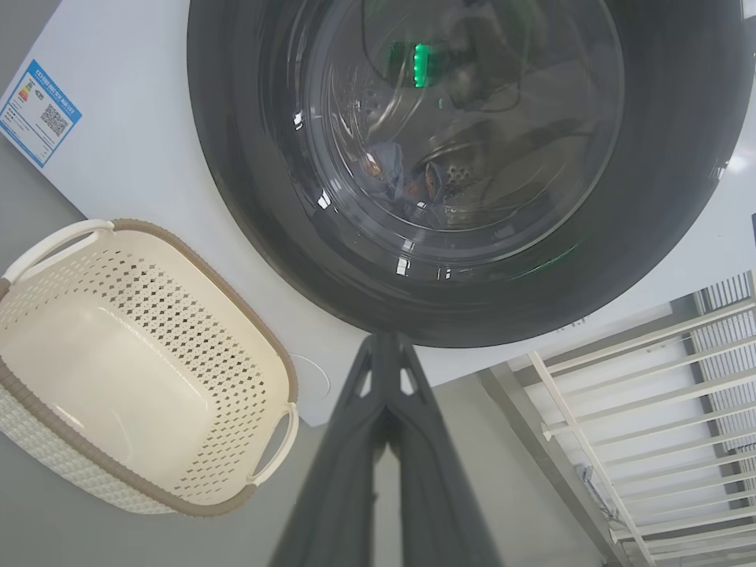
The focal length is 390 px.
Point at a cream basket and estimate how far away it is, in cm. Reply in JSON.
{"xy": [50, 330], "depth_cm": 42.7}
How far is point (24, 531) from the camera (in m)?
0.335
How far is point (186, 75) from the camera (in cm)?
37.4
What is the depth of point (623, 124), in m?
0.346
